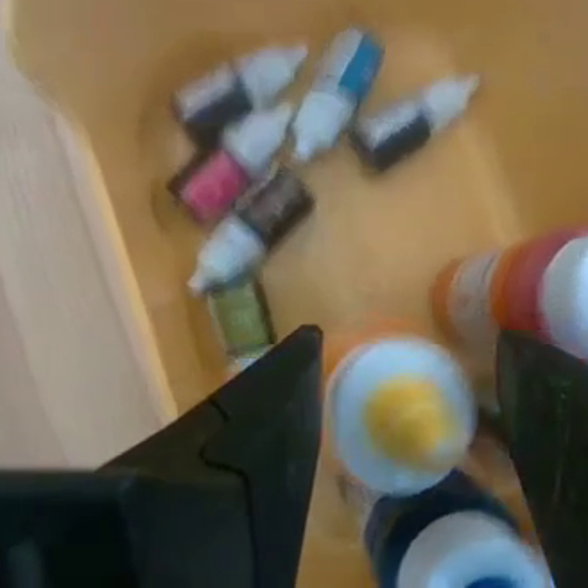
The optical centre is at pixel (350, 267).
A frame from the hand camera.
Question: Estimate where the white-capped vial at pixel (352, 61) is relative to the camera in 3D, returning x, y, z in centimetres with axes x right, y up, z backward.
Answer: (0.1, 6.8, -19.7)

